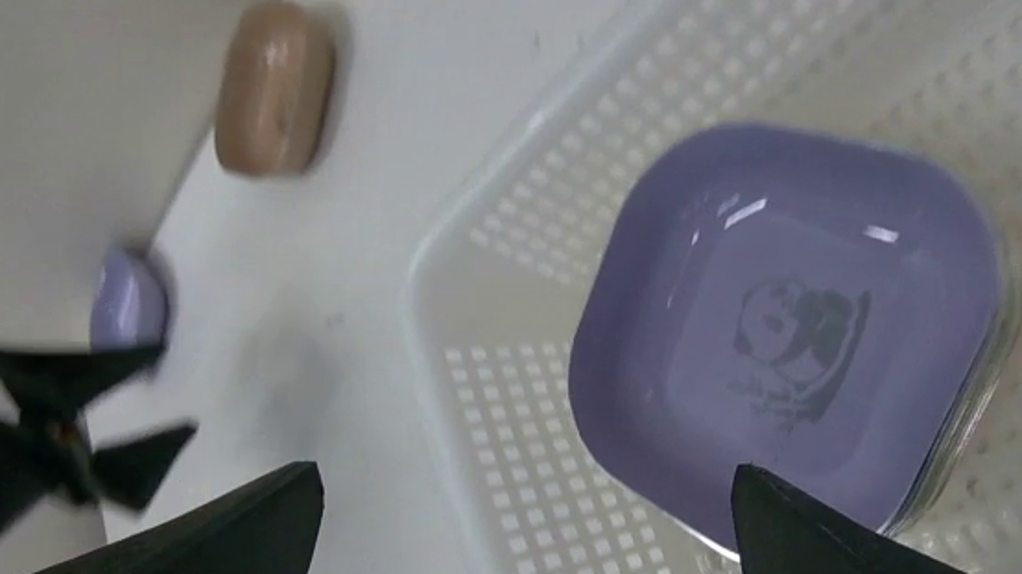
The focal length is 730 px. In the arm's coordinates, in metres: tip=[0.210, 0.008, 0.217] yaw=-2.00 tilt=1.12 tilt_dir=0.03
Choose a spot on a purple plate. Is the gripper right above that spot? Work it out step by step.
Purple plate: at (790, 310)
Going straight down, the gripper lands at: (826, 463)
Gap right in the image ≈ -0.015 m
Gap up in the image ≈ 0.058 m
Image right, in the arm's axes = (cos(yaw), sin(yaw)) = (cos(-2.00), sin(-2.00)) = (-0.416, -0.909)
Image up, in the arm's axes = (-sin(yaw), cos(yaw)) = (0.909, -0.416)
Move = gap right × image right + gap up × image up = -0.015 × (-0.416, -0.909) + 0.058 × (0.909, -0.416) = (0.059, -0.010) m
Target = tip + move = (0.210, 0.008) + (0.059, -0.010) = (0.269, -0.002) m
Length of the move = √(0.059² + (-0.010)²) = 0.060 m
Lined up (within 0.02 m)? 0.060 ≥ 0.02, so no
